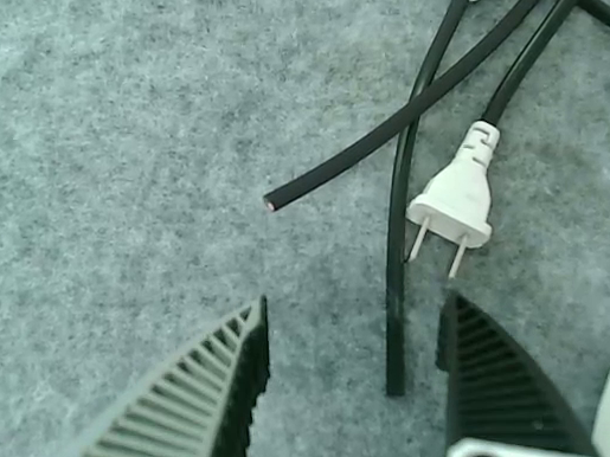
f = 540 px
Question: Let me know the depth of pixel x=367, y=75. Answer in cm. Format: JSON
Answer: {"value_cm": 15.0}

Question: Give me the range from the camera to pixel x=395, y=226. Answer in cm. Format: JSON
Answer: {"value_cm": 14.3}

Question: If you measured from the camera, would pixel x=14, y=15 or the flat plug at x=456, y=198 be closer? Format: JSON
Answer: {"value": "flat plug at x=456, y=198"}

Question: Quick check: how far is pixel x=308, y=208 from the flat plug at x=456, y=198? Answer in cm. Format: JSON
Answer: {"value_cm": 3.9}

